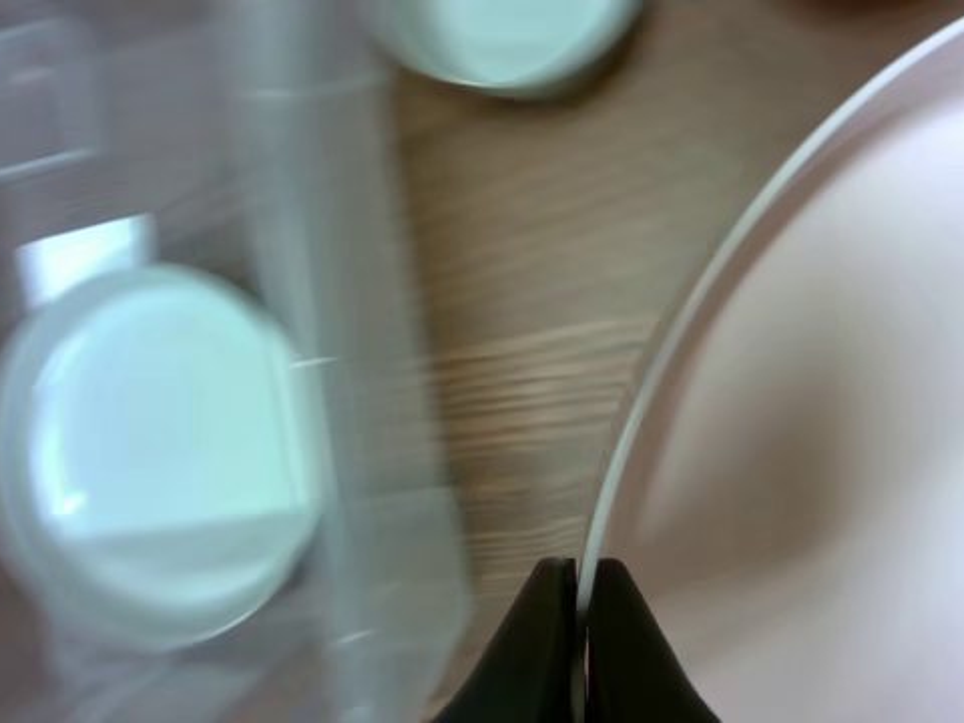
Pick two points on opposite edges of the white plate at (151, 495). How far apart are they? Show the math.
Real size ≈ 19.1 cm
Edges: (114, 273), (176, 645)
Size in the image = √((176 - 114)² + (645 - 273)²) = 377 px
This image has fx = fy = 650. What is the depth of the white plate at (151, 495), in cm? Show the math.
Distance from the camera = focal length · real size / size in the image = 650 · 19.1 / 377 = 32.9 cm
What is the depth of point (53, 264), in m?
0.358
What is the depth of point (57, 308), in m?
0.330
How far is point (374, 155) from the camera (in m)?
0.326
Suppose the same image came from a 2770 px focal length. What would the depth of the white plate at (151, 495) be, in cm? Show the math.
Distance from the camera = focal length · real size / size in the image = 2770 · 19.1 / 377 = 140.3 cm
